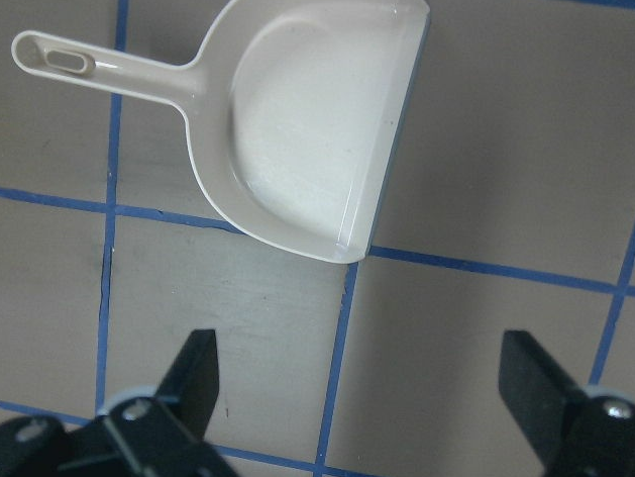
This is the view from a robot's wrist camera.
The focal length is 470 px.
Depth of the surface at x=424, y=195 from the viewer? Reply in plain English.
About 42.7 centimeters.
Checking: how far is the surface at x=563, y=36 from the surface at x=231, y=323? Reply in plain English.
Close to 40.1 centimeters.
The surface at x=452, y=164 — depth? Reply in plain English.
Close to 42.1 centimeters.
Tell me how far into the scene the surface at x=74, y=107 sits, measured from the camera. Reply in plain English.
Close to 44.3 centimeters.
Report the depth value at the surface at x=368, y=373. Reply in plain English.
About 44.9 centimeters from the camera.
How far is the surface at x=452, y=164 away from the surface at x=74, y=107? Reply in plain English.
Around 35.8 centimeters, point to point.
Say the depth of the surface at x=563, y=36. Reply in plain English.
That's 40.8 centimeters.
